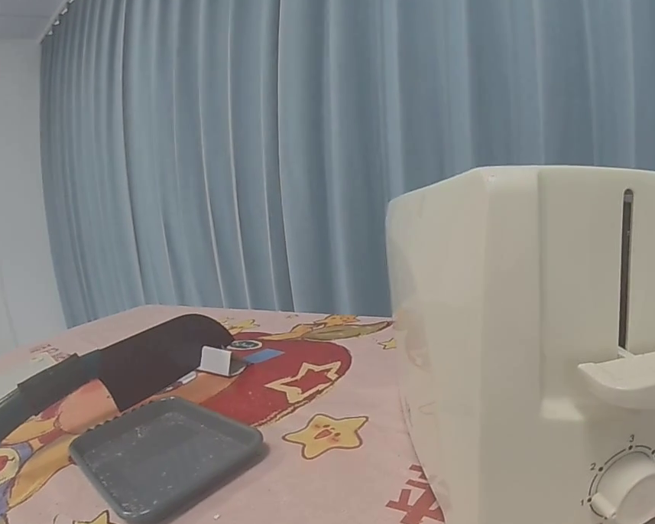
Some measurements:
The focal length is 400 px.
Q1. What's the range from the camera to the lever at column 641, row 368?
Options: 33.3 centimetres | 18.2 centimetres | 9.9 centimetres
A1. 9.9 centimetres

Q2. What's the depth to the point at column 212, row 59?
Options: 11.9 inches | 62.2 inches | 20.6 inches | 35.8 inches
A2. 62.2 inches

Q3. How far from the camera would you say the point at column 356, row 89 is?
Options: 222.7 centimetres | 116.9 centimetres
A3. 116.9 centimetres

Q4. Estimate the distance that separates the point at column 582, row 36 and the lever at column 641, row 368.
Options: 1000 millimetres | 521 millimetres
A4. 1000 millimetres

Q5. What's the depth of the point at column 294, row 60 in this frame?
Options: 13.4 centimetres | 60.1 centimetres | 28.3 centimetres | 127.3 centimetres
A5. 127.3 centimetres

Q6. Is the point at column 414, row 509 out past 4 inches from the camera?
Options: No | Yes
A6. Yes

